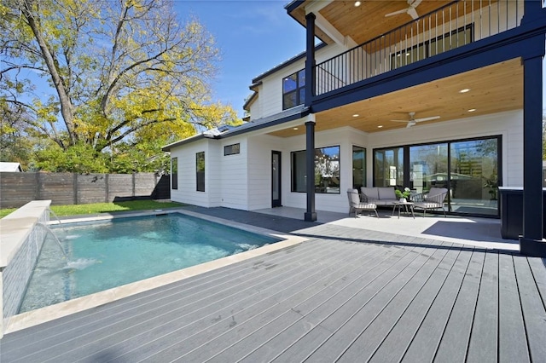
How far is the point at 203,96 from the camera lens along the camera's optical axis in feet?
50.9

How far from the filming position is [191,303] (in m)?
2.04

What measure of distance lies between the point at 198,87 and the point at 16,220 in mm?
12948

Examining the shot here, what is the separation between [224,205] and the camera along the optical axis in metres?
9.30

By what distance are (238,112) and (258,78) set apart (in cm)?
1040

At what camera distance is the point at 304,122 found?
6.25 meters

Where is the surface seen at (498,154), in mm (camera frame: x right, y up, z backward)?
(5908, 704, -6016)

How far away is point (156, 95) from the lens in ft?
46.8

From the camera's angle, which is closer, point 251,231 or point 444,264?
point 444,264

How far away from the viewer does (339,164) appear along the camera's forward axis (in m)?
7.46

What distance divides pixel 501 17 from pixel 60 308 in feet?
31.4

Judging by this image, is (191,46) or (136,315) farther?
(191,46)

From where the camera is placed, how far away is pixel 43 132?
14594mm

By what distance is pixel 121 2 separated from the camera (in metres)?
12.4

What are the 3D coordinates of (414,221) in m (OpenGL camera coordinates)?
(3.64, -1.02, -5.92)

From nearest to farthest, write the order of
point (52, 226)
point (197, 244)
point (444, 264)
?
point (444, 264) < point (197, 244) < point (52, 226)

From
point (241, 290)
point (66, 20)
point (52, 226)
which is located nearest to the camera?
point (241, 290)

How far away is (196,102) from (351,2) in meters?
12.3

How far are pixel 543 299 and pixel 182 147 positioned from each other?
11429mm

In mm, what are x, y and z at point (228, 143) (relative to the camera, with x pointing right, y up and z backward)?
(-1780, 1509, -9133)

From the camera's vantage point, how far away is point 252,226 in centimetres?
551

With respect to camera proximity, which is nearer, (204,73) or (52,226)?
(52,226)

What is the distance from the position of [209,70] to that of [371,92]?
12296 millimetres
